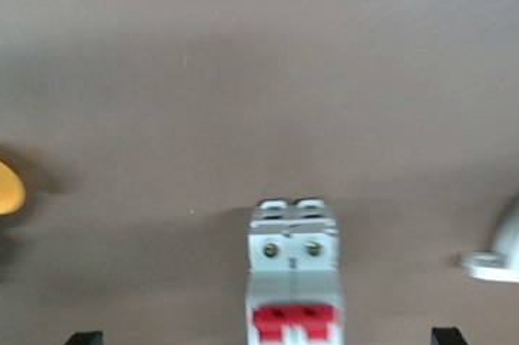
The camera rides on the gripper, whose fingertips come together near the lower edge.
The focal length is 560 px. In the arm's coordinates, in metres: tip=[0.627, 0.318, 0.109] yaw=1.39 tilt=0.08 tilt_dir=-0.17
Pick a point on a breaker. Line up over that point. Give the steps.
Breaker: at (296, 301)
Spot straight below the gripper: (275, 257)
Offset right in the image ≈ 0.008 m
Offset up in the image ≈ -0.011 m
Image right, in the arm's axes = (cos(yaw), sin(yaw)) = (cos(1.39), sin(1.39)) = (0.180, 0.984)
Image up, in the arm's axes = (-sin(yaw), cos(yaw)) = (-0.984, 0.180)
Move = offset right * image right + offset up * image up = 0.008 * (0.180, 0.984) + (-0.011) * (-0.984, 0.180) = (0.012, 0.006) m
New position = tip + move = (0.627, 0.318) + (0.012, 0.006) = (0.639, 0.324) m
Length of the move = sqrt(0.012^2 + 0.006^2) = 0.013 m
Lined up to begin with (within 0.02 m)? 0.013 < 0.02, so yes
